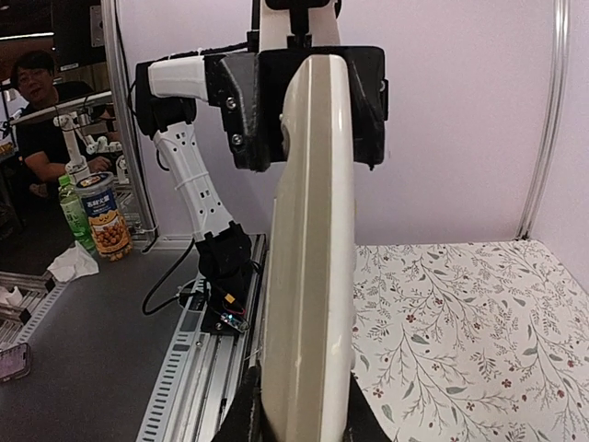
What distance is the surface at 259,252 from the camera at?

It's about 71.2 centimeters away.

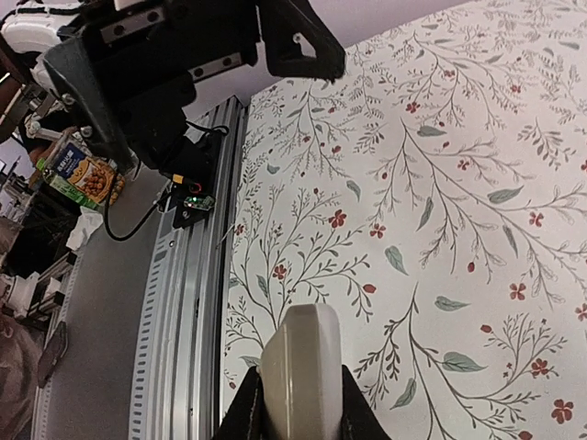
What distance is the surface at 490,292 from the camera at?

It's about 19.3 centimeters away.

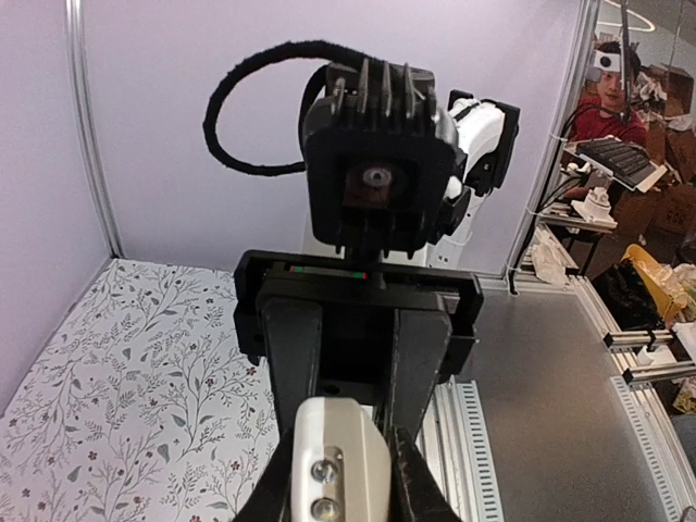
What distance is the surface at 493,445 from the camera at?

It's about 51.7 centimeters away.

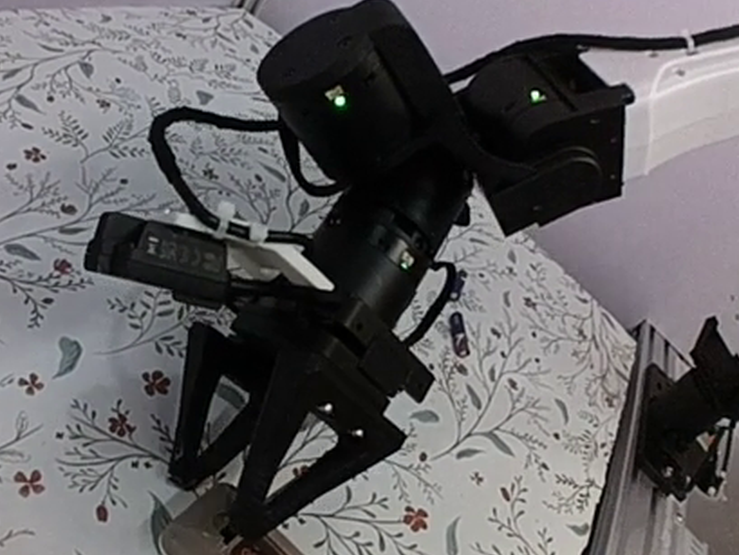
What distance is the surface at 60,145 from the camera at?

It's about 40.3 centimeters away.

